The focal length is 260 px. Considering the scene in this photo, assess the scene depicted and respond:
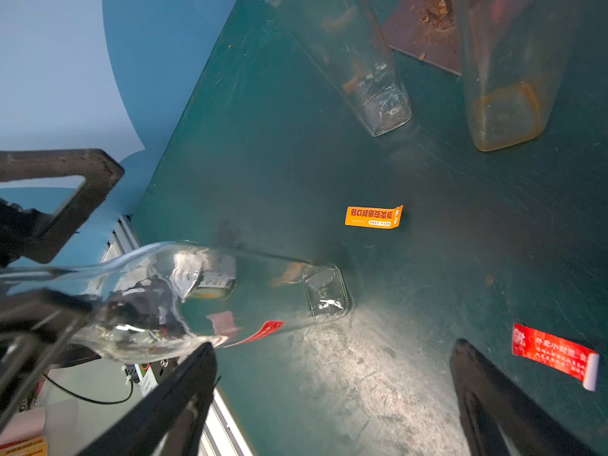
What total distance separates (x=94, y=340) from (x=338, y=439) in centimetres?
25.0

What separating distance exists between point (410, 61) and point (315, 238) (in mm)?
231

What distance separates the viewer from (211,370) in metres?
0.100

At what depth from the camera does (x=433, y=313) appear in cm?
23.0

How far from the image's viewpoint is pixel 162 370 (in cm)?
45.3

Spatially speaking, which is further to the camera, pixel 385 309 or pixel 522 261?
pixel 385 309

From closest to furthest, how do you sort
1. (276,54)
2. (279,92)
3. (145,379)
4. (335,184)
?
(335,184) < (279,92) < (276,54) < (145,379)

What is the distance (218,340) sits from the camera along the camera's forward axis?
0.144 meters

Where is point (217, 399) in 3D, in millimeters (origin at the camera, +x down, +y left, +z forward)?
(218, 115, 373)

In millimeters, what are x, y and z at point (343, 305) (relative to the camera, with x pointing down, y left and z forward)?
(76, -44, 272)

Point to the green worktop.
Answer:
[476, 236]

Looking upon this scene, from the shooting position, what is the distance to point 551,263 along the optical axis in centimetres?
18.5

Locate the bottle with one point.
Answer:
(239, 292)

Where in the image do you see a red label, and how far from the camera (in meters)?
[263, 331], 0.174 meters

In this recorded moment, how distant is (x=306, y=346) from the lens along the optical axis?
305 mm

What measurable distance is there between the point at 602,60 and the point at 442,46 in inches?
5.52

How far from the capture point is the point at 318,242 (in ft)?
1.052

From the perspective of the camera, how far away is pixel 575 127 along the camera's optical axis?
18.8 centimetres

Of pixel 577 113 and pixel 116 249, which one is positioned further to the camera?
pixel 116 249

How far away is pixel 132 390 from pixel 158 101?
1.859 feet
